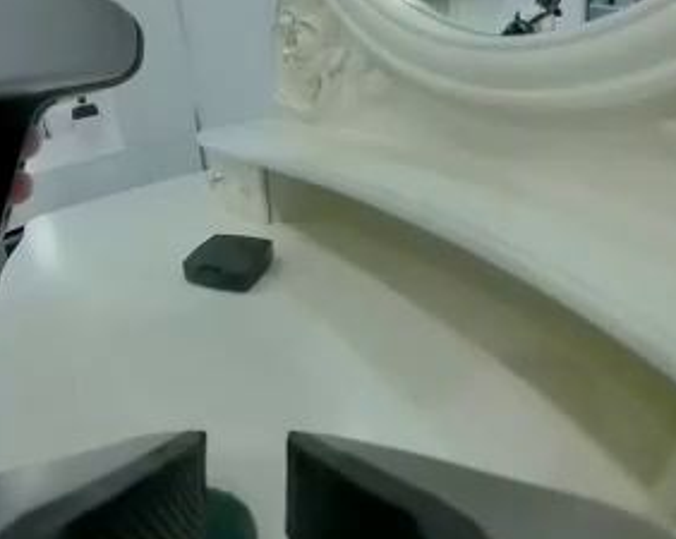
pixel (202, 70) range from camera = 0.825 meters.
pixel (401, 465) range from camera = 0.089 meters.
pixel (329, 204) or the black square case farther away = Pixel (329, 204).
